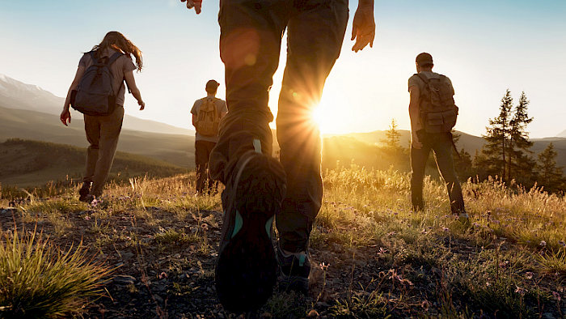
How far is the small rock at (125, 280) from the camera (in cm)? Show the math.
Edge pixels: (113, 279), (136, 280)
Actual size ≈ 12.9 cm
Apparent size = √((136 - 113)² + (280 - 279)²) = 23 px
Focal length ≈ 270 px
Distance from the camera = focal length · actual size / apparent size = 270 · 12.9 / 23 = 151.4 cm
